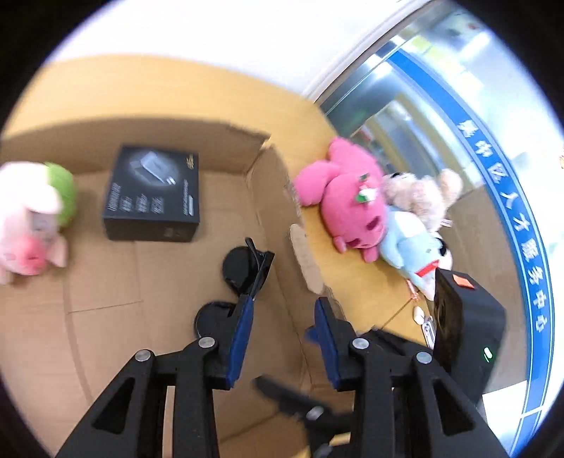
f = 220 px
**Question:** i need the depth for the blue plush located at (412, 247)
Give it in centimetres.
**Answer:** About 38.9 cm

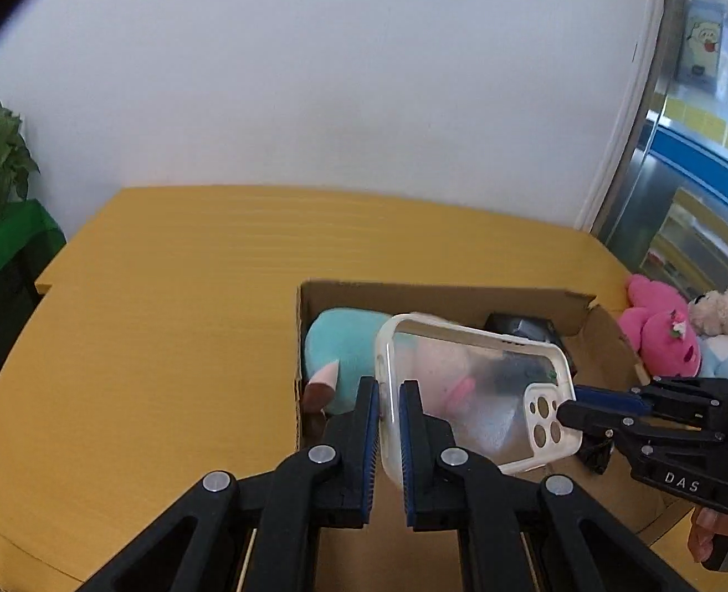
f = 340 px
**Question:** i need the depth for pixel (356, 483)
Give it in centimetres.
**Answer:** About 7.3 cm

